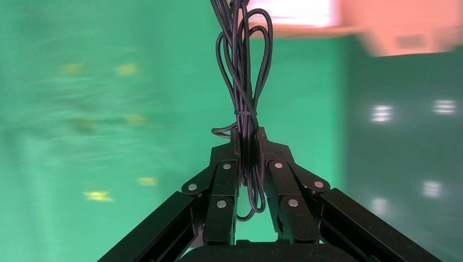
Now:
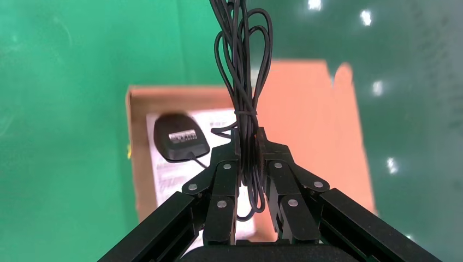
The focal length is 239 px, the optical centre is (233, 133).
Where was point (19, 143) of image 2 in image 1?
out of view
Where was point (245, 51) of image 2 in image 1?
on the gripper
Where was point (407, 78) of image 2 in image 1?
out of view
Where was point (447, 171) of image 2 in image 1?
out of view
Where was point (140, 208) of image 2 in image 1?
out of view
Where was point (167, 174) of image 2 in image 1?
out of view
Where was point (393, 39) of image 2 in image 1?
out of view
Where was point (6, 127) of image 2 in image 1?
out of view
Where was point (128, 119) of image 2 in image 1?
out of view
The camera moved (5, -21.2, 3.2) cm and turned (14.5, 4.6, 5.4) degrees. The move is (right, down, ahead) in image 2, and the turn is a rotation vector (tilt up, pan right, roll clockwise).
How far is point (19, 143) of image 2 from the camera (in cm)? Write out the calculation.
In image 1: out of view, so can't triangulate
Depth by eye ≈ 26.1 cm
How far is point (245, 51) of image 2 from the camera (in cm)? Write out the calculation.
In image 1: it moves with the camera, so can't triangulate
Depth by eye ≈ 13.3 cm
